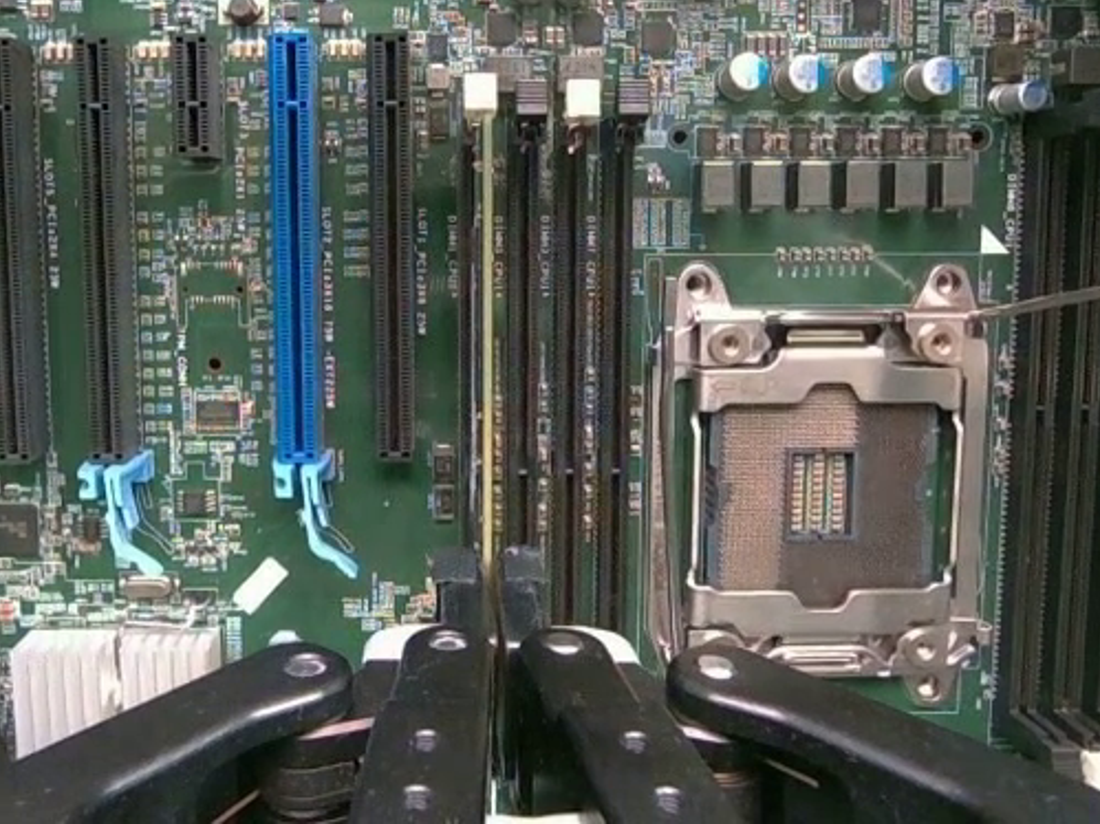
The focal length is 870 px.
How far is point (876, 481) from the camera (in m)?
0.195
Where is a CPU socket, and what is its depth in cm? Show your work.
Pixel: (816, 494)
Opposite edges: (651, 484), (984, 484)
Size in pixels = 984 - 651 = 333 px
True size ≈ 7.6 cm
Distance from the camera = focal length * true size / size in pixels = 870 * 7.6 / 333 = 19.9 cm
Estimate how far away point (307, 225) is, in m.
0.184
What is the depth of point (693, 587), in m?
0.194
